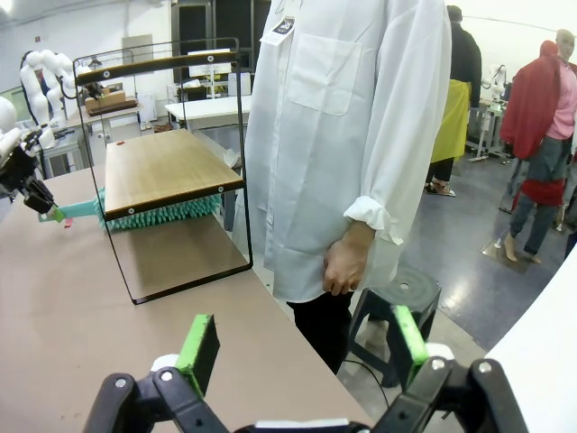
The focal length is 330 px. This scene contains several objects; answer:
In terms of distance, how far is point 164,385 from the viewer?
88mm

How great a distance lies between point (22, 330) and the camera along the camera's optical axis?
1.248 ft

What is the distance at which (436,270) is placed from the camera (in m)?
1.844

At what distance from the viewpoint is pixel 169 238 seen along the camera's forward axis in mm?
627

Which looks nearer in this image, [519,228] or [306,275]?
[306,275]

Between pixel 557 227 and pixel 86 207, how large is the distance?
10.581 feet

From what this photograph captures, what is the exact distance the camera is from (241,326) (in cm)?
43.7

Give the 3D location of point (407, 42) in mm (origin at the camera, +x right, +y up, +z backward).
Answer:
(188, 289, -431)

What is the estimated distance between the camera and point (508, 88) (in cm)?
335.4

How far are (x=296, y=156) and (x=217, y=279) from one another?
27.1cm

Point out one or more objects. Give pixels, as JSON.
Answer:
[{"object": "black stool", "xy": [397, 299]}]

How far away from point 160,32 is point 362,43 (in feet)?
20.977

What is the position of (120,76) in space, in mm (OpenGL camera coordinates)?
(-196, 174, -314)

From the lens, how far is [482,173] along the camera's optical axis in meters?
3.284

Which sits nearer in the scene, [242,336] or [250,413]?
[250,413]

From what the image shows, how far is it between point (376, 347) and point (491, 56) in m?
5.197

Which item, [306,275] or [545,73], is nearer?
[306,275]

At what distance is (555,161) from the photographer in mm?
1476
